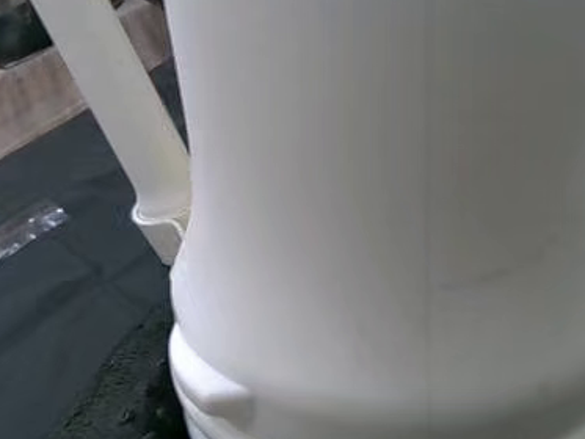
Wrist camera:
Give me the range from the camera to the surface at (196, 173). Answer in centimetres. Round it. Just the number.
6
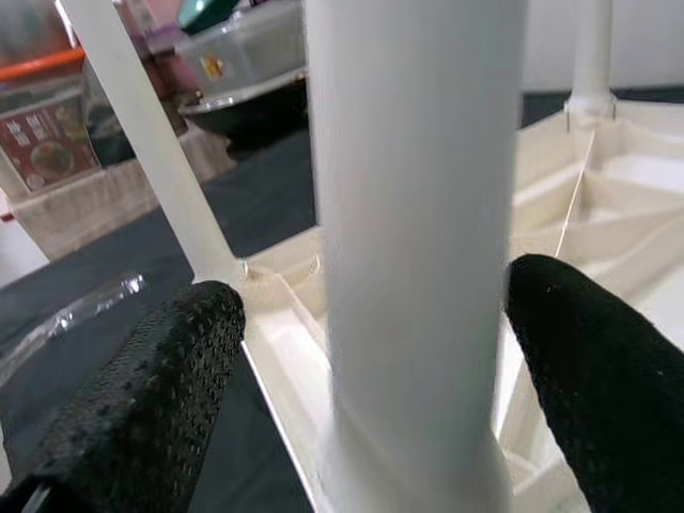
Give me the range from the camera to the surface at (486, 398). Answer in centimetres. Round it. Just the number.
9
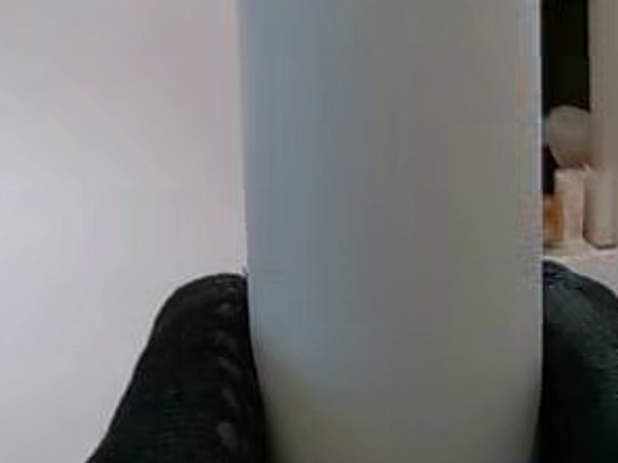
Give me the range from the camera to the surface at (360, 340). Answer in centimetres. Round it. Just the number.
7
